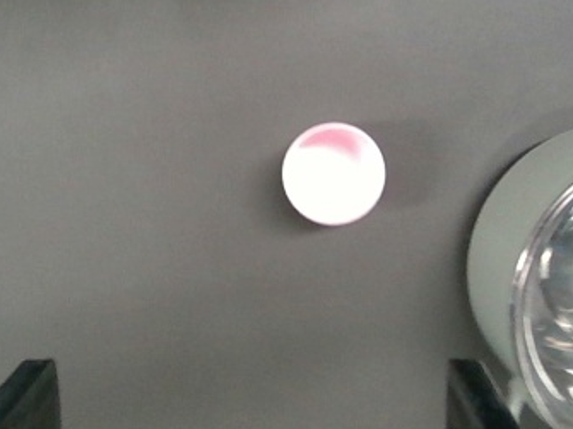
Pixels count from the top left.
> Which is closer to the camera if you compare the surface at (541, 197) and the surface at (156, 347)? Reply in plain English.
The surface at (541, 197), I think.
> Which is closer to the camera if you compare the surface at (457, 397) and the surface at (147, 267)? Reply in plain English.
The surface at (457, 397), I think.
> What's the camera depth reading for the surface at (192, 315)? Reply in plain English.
0.610 m from the camera.
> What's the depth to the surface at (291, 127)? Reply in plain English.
About 0.572 m from the camera.
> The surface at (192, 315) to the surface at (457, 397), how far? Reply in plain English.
About 0.489 m apart.
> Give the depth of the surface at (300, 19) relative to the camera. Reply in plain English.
Approximately 0.552 m.
